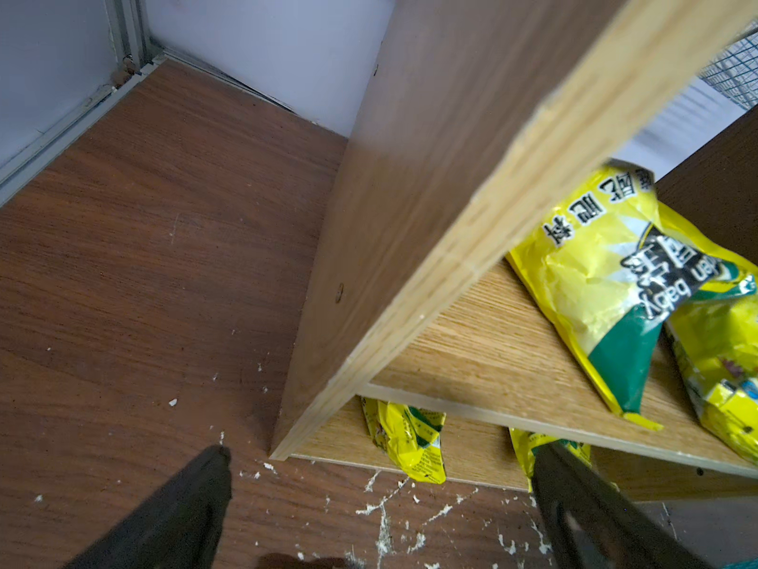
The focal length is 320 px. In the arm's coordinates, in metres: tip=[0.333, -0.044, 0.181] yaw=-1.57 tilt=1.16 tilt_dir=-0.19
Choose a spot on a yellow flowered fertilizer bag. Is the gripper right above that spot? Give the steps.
Yellow flowered fertilizer bag: pixel (611, 261)
Going straight down, the gripper lands at: (280, 505)
Offset right in the image ≈ 0.082 m
Offset up in the image ≈ 0.065 m
Image right, in the arm's axes = (cos(yaw), sin(yaw)) = (cos(-1.57), sin(-1.57)) = (0.001, -1.000)
Image up, in the arm's axes = (-sin(yaw), cos(yaw)) = (1.000, 0.001)
Move = offset right × image right + offset up × image up = 0.082 × (0.001, -1.000) + 0.065 × (1.000, 0.001) = (0.065, -0.082) m
Goal = tip + move = (0.333, -0.044) + (0.065, -0.082) = (0.398, -0.126) m
Length of the move = √(0.065² + (-0.082)²) = 0.105 m
Lined up (within 0.02 m)? 0.105 ≥ 0.02, so no
